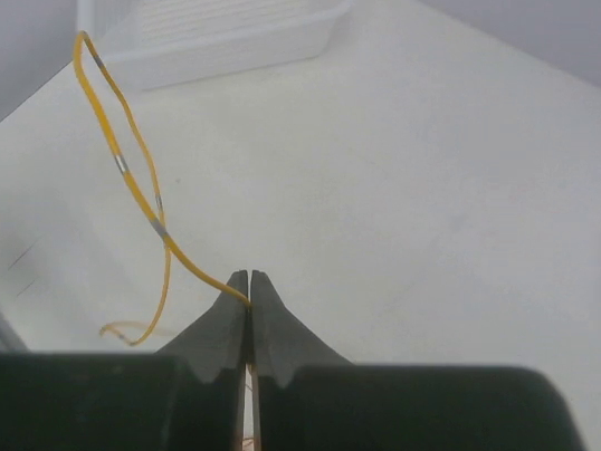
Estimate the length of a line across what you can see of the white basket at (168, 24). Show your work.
Physical span ≈ 33.7 cm
Edges: (78, 26), (333, 26)
Apparent span = 333 - 78 = 255 px
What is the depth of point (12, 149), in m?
0.64
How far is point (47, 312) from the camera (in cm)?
53.1
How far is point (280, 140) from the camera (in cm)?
58.5
